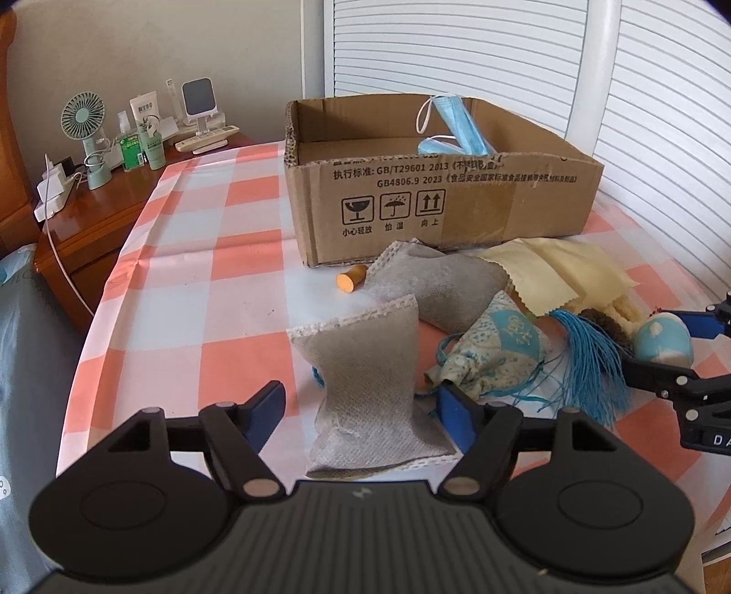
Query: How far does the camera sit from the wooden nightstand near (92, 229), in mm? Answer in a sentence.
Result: From the lens, the wooden nightstand near (92, 229) is about 386 millimetres away.
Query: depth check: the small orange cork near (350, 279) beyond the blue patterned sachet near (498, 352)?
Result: yes
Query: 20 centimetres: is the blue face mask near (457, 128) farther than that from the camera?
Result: yes
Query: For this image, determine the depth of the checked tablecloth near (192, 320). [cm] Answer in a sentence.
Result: From the viewpoint of this photo, the checked tablecloth near (192, 320) is 19.3 centimetres away.
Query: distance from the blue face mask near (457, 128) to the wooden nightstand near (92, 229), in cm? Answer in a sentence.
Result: The wooden nightstand near (92, 229) lies at a distance from the blue face mask near (457, 128) of about 50.8 centimetres.
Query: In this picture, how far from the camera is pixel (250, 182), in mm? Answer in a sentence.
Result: The estimated depth of pixel (250, 182) from the camera is 324 millimetres.
